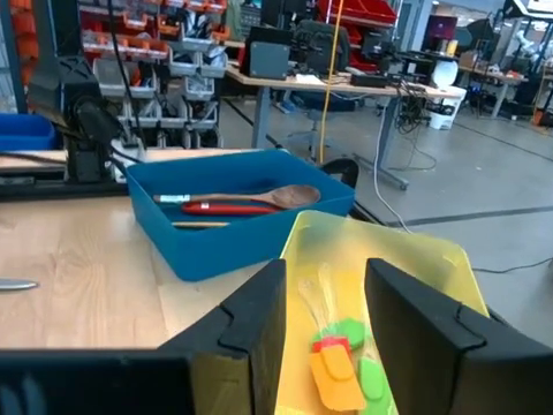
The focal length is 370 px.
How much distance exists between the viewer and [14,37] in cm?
207.7

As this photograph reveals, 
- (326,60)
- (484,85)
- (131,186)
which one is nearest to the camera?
(131,186)

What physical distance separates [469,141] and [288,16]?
2694mm

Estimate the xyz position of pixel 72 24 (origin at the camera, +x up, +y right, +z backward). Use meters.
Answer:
(0.222, -0.248, -0.459)

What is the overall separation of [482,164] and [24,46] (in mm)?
4037

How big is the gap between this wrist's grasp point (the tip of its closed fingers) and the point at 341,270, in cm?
34.5

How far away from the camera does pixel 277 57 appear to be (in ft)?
6.902

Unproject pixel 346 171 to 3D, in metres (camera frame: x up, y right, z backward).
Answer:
(0.067, 0.130, -0.689)

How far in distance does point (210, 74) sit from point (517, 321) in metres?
1.996

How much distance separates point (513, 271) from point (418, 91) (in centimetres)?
138.7

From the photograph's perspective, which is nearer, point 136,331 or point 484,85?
point 136,331

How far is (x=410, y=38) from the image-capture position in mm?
5029

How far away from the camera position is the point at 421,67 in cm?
497.6

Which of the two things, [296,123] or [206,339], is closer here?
[206,339]

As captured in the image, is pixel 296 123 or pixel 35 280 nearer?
pixel 35 280

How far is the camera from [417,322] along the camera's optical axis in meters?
0.070

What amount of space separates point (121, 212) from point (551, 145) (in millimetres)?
6071

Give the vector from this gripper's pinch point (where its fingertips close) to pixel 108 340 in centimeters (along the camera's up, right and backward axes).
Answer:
(-9.4, -15.7, -21.1)

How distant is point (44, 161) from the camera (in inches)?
23.75

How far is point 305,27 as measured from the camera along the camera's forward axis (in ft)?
8.992

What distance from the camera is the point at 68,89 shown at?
45.3 centimetres

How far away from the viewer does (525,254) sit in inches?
91.29

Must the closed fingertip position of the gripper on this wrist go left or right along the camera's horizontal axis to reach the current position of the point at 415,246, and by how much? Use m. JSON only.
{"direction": "right", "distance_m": 0.146}

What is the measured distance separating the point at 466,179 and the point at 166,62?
281.1 cm

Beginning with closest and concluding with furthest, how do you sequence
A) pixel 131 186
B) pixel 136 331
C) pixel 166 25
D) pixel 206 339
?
pixel 206 339, pixel 136 331, pixel 131 186, pixel 166 25

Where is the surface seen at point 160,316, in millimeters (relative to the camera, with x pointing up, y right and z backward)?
(-102, -108, -351)

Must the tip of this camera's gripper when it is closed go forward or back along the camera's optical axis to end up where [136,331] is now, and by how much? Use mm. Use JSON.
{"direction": "forward", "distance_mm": 223}
